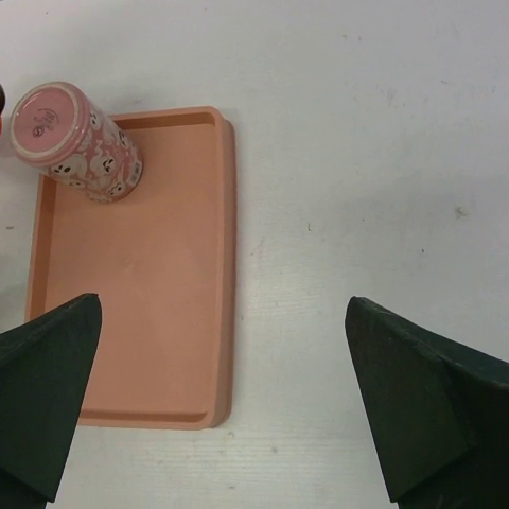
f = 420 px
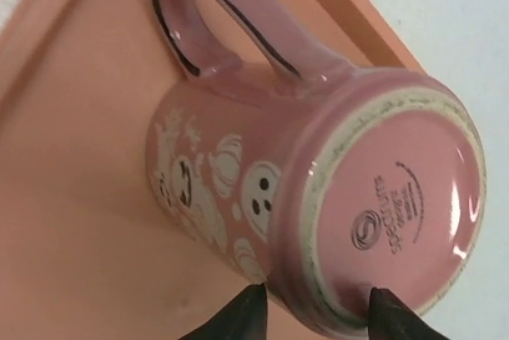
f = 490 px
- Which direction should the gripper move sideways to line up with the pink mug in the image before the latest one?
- Left.
